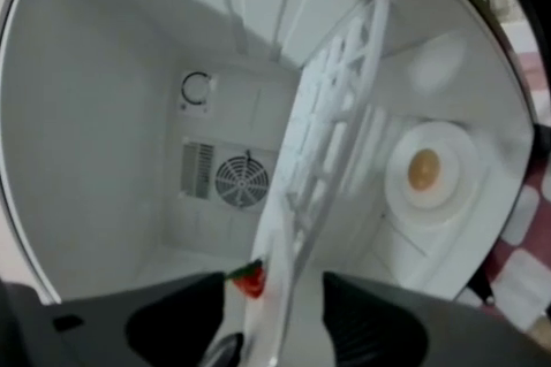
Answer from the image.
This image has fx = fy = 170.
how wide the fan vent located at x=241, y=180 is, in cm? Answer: Close to 7.9 centimeters.
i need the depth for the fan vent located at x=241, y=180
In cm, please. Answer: The camera is 25.3 centimeters from the fan vent located at x=241, y=180.
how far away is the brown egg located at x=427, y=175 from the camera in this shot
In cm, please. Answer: I'd say 17.7 centimeters.
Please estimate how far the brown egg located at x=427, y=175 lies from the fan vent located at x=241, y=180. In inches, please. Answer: Best guess: 10.1 inches.
